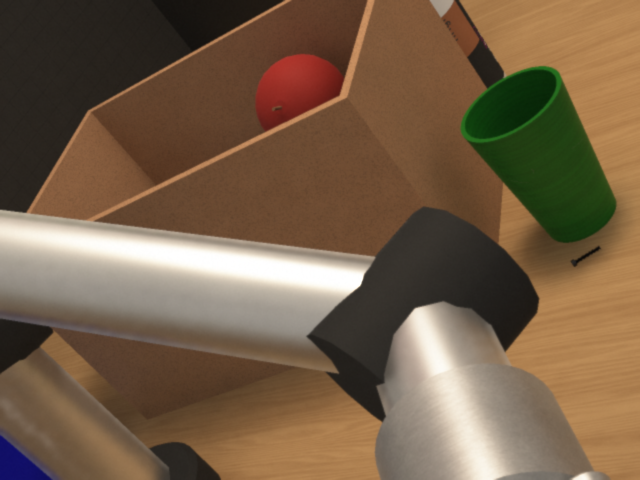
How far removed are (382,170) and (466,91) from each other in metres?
0.171

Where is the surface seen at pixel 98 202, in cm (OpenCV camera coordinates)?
(-17.6, -3.0, 85.1)

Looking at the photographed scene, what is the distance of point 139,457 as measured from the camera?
662 mm

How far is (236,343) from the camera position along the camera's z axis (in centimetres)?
46.3

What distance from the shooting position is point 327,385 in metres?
0.714

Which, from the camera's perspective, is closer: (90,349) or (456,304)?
(456,304)

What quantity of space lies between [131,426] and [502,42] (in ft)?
1.474

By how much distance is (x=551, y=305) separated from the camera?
63.9cm

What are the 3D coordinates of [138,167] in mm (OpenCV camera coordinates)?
(-155, -62, 910)

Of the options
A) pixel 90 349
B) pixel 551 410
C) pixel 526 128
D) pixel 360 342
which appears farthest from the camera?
pixel 90 349

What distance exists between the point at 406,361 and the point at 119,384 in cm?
43.7

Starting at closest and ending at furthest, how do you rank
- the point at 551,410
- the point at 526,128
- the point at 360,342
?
the point at 551,410
the point at 360,342
the point at 526,128

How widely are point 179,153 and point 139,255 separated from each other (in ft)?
1.402

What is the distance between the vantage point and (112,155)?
0.886 m

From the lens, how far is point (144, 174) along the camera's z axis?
35.97 inches

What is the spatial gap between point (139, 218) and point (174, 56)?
0.646 meters

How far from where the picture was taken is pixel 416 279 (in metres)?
0.431

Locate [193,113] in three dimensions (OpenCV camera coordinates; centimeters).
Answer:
(-10.2, -10.2, 86.5)

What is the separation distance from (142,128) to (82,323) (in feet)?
1.365

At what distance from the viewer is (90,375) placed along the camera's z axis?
3.054 feet

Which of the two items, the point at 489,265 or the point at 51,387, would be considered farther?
the point at 51,387

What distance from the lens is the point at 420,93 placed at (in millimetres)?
692
